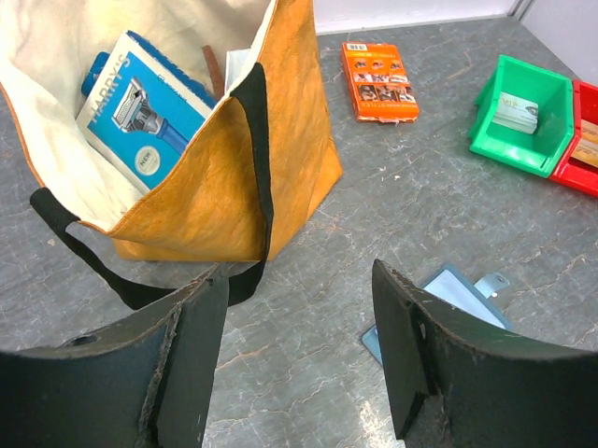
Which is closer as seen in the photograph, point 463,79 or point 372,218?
point 372,218

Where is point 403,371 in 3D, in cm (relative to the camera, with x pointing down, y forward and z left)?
(4.2, 10.4, -2.8)

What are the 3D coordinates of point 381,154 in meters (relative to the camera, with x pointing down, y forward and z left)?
(-0.107, 0.554, -0.116)

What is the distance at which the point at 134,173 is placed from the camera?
0.360 metres

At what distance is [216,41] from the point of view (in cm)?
40.6

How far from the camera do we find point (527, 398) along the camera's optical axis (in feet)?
0.165

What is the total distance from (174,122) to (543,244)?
1.632 ft

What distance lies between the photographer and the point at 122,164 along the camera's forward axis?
0.362m

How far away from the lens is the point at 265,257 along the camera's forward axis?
0.357 meters

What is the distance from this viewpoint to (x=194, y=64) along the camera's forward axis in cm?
41.9

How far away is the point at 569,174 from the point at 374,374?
16.26 inches

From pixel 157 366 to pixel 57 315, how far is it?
38.3cm

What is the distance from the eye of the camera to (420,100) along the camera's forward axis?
631 mm

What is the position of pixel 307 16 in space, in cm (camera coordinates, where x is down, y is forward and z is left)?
(-17.4, 30.3, -0.3)

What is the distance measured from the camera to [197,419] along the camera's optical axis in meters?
0.107

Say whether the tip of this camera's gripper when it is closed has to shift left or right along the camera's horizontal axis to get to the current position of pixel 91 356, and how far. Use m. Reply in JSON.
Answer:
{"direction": "left", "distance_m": 0.031}

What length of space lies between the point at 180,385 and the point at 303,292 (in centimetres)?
33.7

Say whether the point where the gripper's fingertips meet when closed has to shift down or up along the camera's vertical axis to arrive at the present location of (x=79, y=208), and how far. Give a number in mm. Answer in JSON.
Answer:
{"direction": "up", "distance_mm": 30}

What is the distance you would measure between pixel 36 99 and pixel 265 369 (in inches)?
12.05

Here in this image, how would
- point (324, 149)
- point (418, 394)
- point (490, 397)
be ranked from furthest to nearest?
1. point (324, 149)
2. point (418, 394)
3. point (490, 397)

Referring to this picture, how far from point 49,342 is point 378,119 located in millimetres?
517

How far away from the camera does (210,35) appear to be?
0.401 meters

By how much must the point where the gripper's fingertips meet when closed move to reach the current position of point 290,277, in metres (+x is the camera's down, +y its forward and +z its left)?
(0.043, 0.285, 0.015)

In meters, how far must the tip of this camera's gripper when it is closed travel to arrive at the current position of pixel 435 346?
0.078

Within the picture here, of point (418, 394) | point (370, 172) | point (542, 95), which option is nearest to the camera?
point (418, 394)

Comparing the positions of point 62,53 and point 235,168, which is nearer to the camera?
point 235,168

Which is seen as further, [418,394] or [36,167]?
[36,167]
